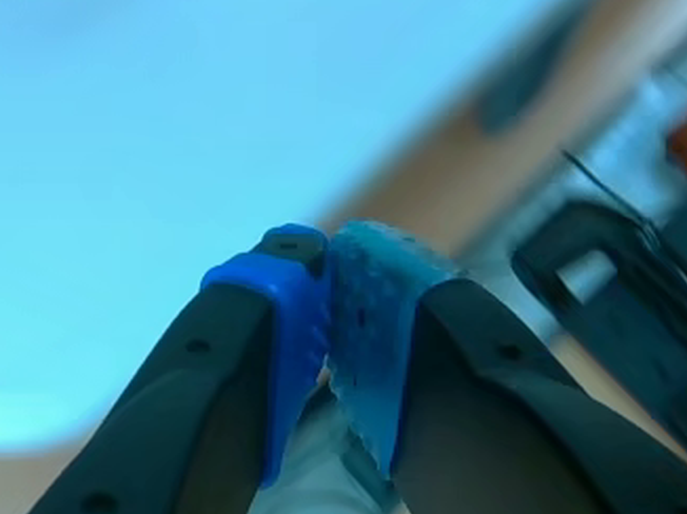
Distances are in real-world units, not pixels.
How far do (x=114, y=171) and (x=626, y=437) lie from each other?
21.4cm

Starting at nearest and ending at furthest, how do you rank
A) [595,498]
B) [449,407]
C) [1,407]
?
[595,498] → [449,407] → [1,407]

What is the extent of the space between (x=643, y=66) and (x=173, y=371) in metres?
0.451

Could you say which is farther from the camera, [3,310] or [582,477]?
[3,310]

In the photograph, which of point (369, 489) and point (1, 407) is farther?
point (369, 489)

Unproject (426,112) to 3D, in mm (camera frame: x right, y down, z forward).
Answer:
(25, -45, 263)

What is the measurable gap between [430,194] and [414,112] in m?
0.220

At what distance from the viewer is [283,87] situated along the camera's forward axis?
264 mm

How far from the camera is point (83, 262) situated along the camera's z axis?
0.858 feet

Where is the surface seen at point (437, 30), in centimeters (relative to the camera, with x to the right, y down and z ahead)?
(2.9, -7.1, 26.2)

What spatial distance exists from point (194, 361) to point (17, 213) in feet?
0.644

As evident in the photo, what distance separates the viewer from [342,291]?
0.422 feet

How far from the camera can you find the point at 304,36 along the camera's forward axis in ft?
0.870

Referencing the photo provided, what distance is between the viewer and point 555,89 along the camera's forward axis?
48.0 centimetres

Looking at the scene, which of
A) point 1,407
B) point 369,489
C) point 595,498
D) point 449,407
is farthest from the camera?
point 369,489

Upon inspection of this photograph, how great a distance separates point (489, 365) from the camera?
3.66 inches

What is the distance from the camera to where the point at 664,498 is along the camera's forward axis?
0.073 meters

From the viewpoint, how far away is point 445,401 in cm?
10.0

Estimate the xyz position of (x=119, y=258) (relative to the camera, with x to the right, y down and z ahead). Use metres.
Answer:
(-0.072, 0.000, 0.261)

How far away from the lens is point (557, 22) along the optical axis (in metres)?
0.276

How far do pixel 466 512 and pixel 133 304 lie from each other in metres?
0.183

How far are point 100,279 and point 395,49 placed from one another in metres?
0.119
